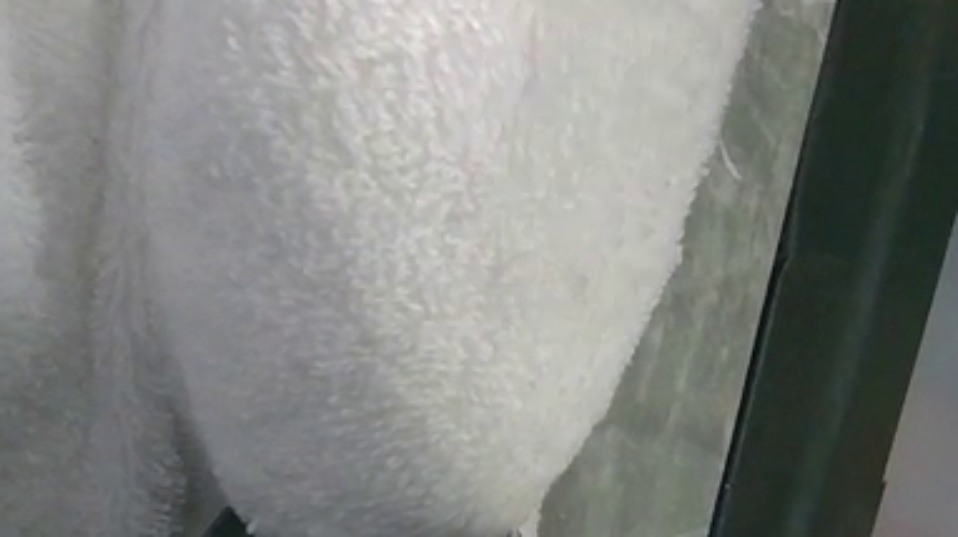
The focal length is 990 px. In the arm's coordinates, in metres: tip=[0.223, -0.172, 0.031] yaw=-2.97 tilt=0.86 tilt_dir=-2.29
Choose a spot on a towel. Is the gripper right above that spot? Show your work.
Towel: pixel (119, 156)
Where the gripper would land: (275, 446)
Error right in the image ≈ -0.026 m
Error up in the image ≈ 0.052 m
Image right, in the arm's axes = (cos(yaw), sin(yaw)) = (cos(-2.97), sin(-2.97)) = (-0.985, -0.171)
Image up, in the arm's axes = (-sin(yaw), cos(yaw)) = (0.171, -0.985)
Move = error right × image right + error up × image up = -0.026 × (-0.985, -0.171) + 0.052 × (0.171, -0.985) = (0.035, -0.047) m
Goal = tip + move = (0.223, -0.172) + (0.035, -0.047) = (0.258, -0.219) m
Length of the move = √(0.035² + (-0.047)²) = 0.059 m
Lined up (within 0.02 m)? 0.059 ≥ 0.02, so no
